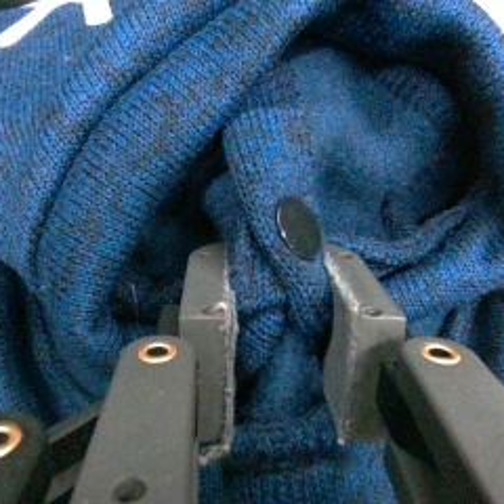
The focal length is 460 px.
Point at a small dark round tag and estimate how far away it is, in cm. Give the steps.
Location: (299, 227)
Opposite edges: (283, 198), (312, 257)
Size in the image = √((312 - 283)² + (257 - 198)²) = 66 px
Actual size ≈ 1.3 cm
Distance = focal length · actual size / size in the image = 460 · 1.3 / 66 = 9.1 cm
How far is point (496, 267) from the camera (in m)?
0.101
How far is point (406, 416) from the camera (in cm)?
7.0
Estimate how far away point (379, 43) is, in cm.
9.5
